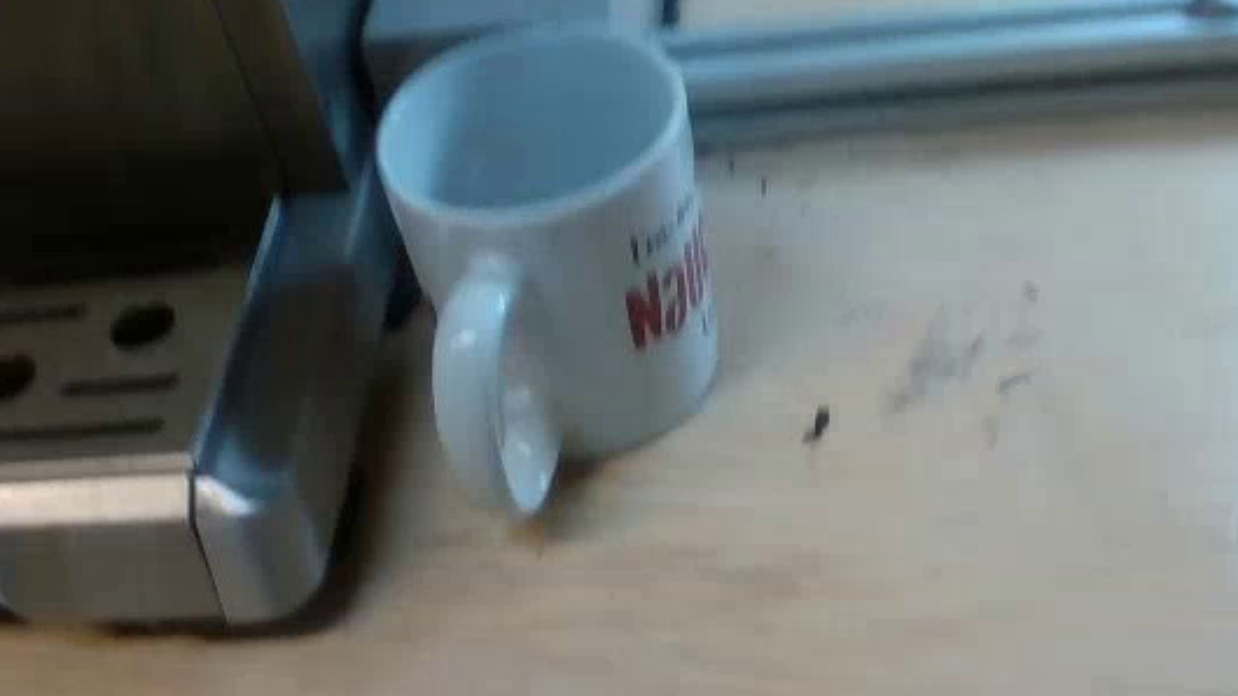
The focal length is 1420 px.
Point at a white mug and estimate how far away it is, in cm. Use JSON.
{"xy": [538, 166], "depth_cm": 41.3}
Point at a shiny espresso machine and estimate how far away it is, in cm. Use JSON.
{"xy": [92, 237], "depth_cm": 43.8}
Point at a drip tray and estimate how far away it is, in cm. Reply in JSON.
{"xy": [106, 447], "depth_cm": 37.6}
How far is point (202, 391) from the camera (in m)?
0.383
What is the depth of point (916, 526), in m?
0.379
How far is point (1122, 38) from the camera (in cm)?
44.3
